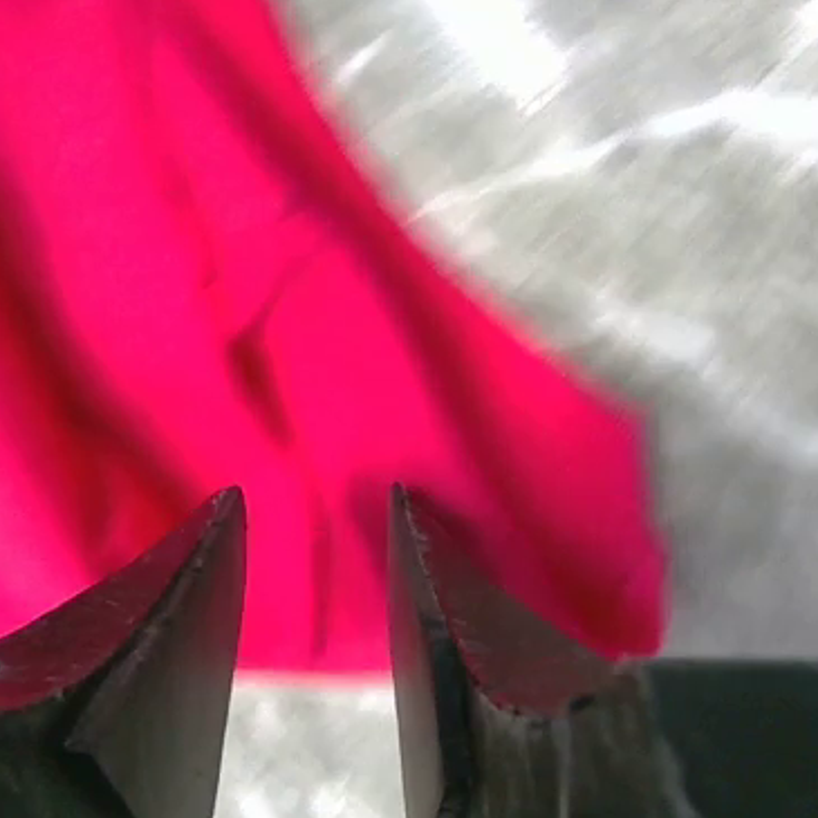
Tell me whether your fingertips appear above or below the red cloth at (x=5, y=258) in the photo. below
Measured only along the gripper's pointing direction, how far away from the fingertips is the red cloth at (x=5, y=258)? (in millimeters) approximately 63 millimeters
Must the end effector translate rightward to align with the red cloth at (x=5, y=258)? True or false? false
